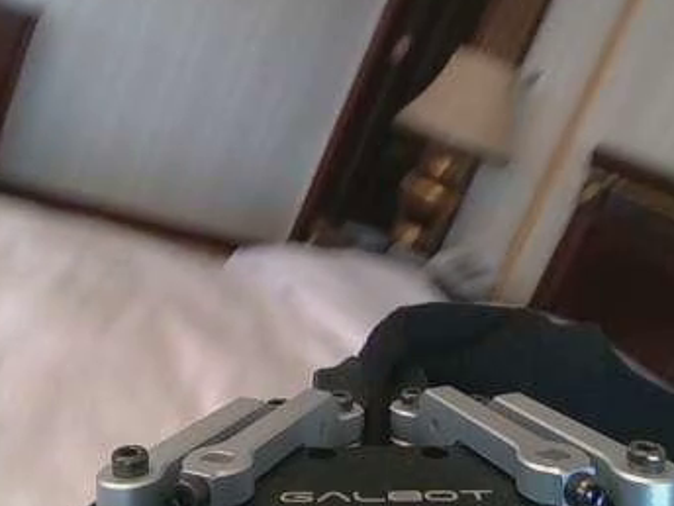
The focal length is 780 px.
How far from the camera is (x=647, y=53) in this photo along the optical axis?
2391 millimetres

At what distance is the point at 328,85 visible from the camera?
12.689 ft

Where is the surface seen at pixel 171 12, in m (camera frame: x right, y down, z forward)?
(-0.746, -1.081, 3.399)

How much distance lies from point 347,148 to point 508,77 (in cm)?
136.6

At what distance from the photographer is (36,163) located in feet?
11.204

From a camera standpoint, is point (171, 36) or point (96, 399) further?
point (171, 36)

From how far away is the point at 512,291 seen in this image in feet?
8.673

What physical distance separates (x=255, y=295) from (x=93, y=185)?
2.142 metres

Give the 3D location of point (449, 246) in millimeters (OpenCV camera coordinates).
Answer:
(428, -28, 2959)

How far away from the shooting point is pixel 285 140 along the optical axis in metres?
3.889

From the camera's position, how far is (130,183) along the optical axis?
363.0 centimetres

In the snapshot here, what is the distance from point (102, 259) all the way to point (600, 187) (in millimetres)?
1554

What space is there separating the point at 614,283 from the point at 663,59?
0.706m

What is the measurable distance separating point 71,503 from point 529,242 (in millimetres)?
2071

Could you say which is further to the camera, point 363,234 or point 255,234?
point 255,234

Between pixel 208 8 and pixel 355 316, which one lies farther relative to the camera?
pixel 208 8

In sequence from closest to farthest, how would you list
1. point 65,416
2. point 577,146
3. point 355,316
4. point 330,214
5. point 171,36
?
point 65,416
point 355,316
point 577,146
point 171,36
point 330,214

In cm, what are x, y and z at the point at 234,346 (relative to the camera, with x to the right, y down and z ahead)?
(-17.6, 15.8, 132.5)

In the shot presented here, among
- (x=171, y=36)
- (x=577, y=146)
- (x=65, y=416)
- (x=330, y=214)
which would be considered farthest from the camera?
(x=330, y=214)

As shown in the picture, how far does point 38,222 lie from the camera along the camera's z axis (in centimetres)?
146.6

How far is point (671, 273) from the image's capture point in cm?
212.6

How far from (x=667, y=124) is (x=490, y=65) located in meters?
0.613

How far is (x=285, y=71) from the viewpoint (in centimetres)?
374.2
